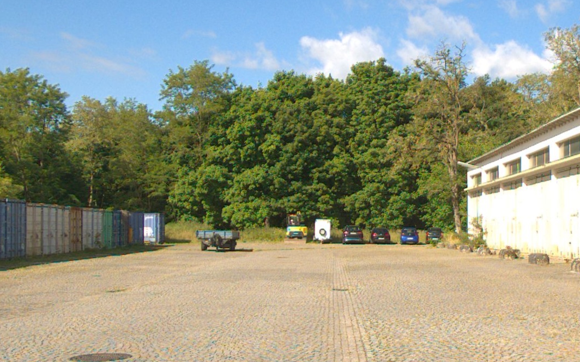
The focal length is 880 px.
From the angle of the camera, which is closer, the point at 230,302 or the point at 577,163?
the point at 230,302

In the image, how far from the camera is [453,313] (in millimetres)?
15584

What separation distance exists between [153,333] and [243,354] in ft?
9.23

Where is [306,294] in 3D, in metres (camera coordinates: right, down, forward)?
(0.42, 2.80, 22.82)

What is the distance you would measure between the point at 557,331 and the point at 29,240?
34.1 m

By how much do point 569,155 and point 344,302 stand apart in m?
19.3

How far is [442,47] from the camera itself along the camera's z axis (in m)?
64.4

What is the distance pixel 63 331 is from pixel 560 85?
59673mm

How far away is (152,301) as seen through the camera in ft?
67.9

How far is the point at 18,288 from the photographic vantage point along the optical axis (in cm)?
2578

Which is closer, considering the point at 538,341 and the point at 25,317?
the point at 538,341

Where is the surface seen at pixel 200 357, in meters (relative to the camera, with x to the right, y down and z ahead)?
(-1.10, 2.08, 10.87)

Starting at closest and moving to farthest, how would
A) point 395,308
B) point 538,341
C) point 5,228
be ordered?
point 538,341 < point 395,308 < point 5,228

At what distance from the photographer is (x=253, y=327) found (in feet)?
46.8

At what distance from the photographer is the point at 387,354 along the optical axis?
10879 millimetres

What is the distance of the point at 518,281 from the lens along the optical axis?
78.0 ft

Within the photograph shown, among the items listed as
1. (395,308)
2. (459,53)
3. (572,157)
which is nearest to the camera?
(395,308)

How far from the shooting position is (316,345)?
12088 mm

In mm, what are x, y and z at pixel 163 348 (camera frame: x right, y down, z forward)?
(-1682, 2130, 11800)

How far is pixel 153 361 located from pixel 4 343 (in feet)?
10.9

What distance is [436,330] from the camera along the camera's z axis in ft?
43.0

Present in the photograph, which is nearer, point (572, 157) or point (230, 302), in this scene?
point (230, 302)

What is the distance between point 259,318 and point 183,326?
1.67m
